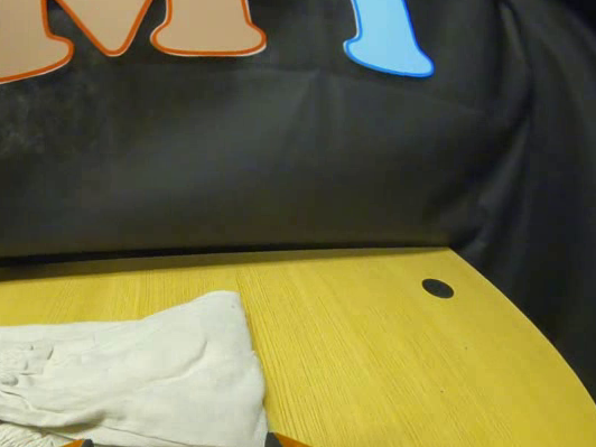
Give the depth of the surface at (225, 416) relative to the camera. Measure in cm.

23.0 cm

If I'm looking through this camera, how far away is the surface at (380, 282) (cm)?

52.4 cm

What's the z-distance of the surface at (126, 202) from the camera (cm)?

43.8 cm

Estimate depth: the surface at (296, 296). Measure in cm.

47.0 cm

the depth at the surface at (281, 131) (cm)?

47.5 cm

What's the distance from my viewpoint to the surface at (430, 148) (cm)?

56.9 cm

